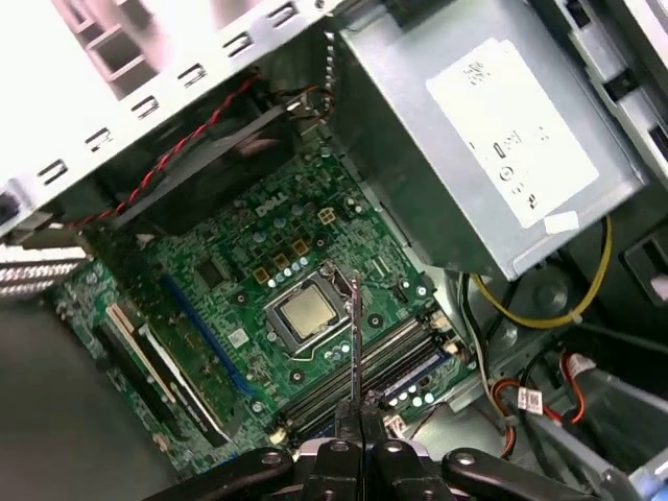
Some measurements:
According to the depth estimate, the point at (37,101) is 32.4 centimetres from the camera.
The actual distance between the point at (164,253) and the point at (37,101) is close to 15.9 centimetres.
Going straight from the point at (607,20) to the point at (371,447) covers 19.6 centimetres.
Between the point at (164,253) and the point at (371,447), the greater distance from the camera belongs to the point at (164,253).
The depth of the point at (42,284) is 29.0 centimetres.
